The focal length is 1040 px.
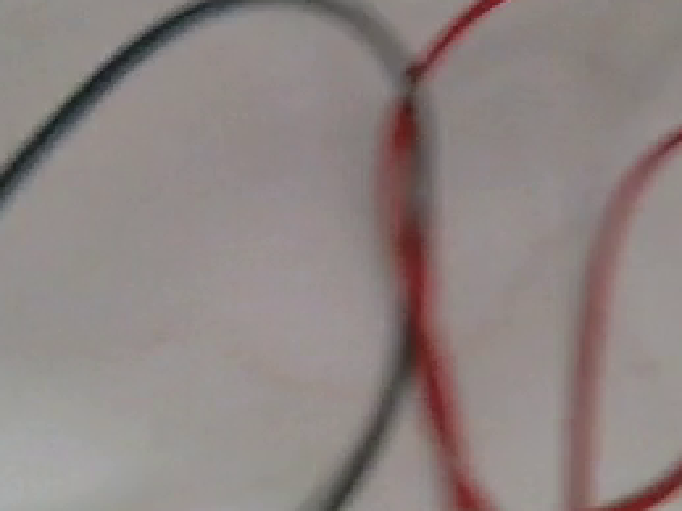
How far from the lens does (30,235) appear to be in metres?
0.206

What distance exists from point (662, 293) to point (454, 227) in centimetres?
5.0

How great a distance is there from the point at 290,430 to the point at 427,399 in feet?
0.097

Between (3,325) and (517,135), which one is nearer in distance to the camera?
(3,325)

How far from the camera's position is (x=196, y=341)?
0.210m

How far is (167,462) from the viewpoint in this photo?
0.681 ft

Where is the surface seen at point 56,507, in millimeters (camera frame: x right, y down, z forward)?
(-55, 49, 203)

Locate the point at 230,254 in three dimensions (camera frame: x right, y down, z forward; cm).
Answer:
(-2.2, 0.0, 21.2)

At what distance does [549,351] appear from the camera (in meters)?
0.223

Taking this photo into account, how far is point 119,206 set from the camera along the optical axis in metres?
0.209

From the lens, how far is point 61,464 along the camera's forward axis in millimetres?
204

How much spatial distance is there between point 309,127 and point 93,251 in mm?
51

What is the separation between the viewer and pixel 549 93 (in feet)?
0.744

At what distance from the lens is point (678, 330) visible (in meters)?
0.229

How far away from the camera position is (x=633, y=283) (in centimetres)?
22.8

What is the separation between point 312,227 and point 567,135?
0.199ft

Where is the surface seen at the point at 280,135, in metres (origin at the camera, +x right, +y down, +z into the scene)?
(-0.012, -0.025, 0.216)

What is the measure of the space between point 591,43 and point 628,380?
7.5 centimetres

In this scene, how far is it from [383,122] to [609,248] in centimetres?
5.7
